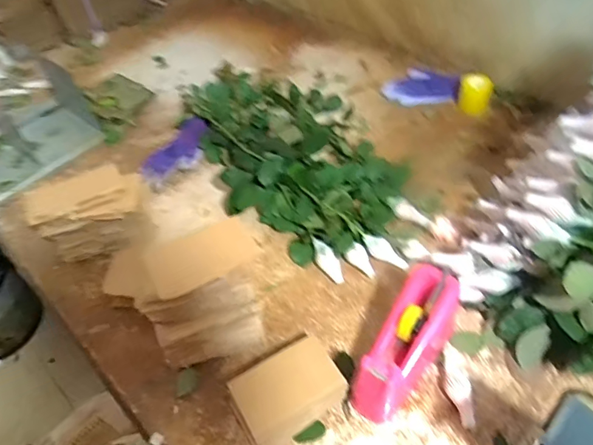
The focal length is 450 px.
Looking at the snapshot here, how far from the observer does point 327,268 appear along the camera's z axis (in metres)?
0.761

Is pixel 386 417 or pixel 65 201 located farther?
pixel 65 201

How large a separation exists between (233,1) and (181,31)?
0.204 meters

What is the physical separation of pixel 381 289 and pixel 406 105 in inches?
19.54

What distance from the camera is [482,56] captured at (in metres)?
1.094

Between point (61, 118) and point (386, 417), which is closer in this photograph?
point (386, 417)

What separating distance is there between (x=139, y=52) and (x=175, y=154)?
1.649ft

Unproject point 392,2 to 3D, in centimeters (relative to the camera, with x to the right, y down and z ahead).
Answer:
(24.4, -55.8, 114.9)

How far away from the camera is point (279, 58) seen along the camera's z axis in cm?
125.0

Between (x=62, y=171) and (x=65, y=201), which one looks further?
(x=62, y=171)

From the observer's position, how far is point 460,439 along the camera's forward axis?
0.595 metres

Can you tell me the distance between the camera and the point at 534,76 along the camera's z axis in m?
1.015

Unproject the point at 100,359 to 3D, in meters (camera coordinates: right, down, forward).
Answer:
(-0.301, 0.210, 0.697)

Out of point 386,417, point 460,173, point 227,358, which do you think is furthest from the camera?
point 460,173

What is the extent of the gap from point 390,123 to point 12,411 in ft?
4.952

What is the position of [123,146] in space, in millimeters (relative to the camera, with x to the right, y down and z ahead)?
(-394, -174, 1036)

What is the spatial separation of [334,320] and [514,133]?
596 mm

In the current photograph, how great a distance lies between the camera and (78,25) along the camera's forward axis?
1.355 m

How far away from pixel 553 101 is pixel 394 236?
53.4 cm

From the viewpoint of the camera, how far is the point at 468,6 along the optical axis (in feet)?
3.424

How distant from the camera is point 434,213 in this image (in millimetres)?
819

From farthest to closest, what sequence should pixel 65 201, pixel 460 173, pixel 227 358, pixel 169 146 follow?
pixel 169 146 > pixel 460 173 > pixel 65 201 > pixel 227 358

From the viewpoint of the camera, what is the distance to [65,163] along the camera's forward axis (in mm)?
1023
